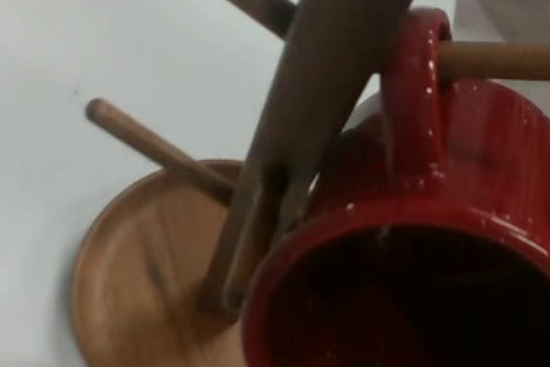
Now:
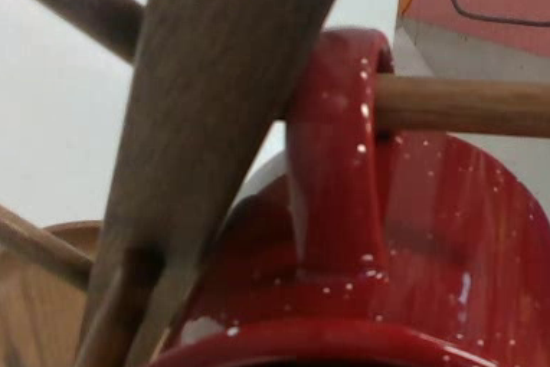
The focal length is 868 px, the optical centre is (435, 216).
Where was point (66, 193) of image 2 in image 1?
[189, 138]
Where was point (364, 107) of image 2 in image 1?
[431, 63]
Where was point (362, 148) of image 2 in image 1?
[429, 90]
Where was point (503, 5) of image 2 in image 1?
out of view
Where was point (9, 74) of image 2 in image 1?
[138, 40]
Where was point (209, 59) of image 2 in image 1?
[334, 37]
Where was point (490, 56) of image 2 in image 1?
out of view
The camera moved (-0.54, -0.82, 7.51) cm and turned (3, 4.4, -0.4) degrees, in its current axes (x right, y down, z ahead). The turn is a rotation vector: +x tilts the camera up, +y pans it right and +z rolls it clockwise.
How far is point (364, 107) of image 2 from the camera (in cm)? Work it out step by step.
Same point in image 1: (431, 63)
Lens distortion: small
With the camera's turn undone = (431, 63) rotated by (-3, -4.4, 0.4) degrees = (365, 109)
Disparity in y = 109 - 107 = 2 px, too small to triangulate
Depth ≈ 14.0 cm
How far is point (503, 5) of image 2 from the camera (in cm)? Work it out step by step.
Same point in image 1: out of view, so can't triangulate
Depth ≈ 121.1 cm
